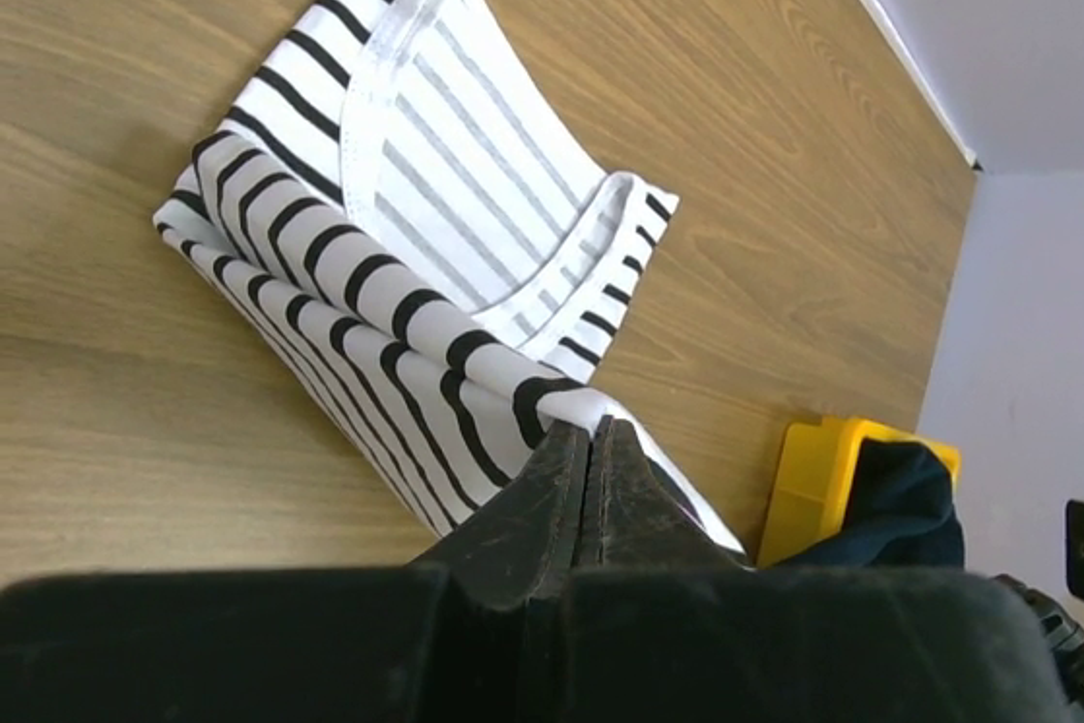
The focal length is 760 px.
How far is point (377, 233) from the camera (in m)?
0.295
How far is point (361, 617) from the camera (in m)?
0.033
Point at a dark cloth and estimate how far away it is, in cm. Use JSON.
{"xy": [902, 522], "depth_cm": 52.6}
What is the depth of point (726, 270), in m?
0.486
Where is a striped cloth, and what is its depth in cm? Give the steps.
Position in the image: (394, 210)
Edge pixels: (290, 35), (595, 368)
Size in pixels = sqrt((595 - 290)^2 + (368 - 35)^2) = 452 px
Physical size ≈ 19.6 cm
Distance from the camera = focal length * physical size / size in pixels = 760 * 19.6 / 452 = 33.0 cm
